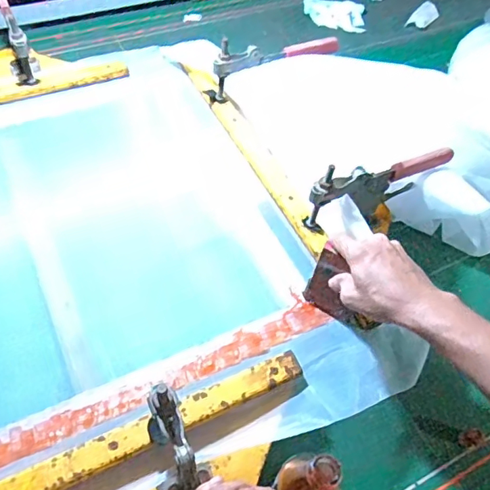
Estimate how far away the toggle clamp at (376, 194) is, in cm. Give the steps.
Endpoints: (310, 192), (452, 158)
Real size ≈ 20.0 cm
Apparent size = √((452 − 310)² + (192 − 158)²) = 146 px
Focal length ≈ 480 px
Depth = focal length × real size ÷ apparent size = 480 × 20.0 ÷ 146 = 65.8 cm
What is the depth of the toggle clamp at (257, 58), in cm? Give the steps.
Endpoints: (207, 95), (335, 37)
Real size ≈ 23.2 cm
Apparent size = √((335 − 207)² + (95 − 37)²) = 141 px
Depth = focal length × real size ÷ apparent size = 480 × 23.2 ÷ 141 = 79.0 cm
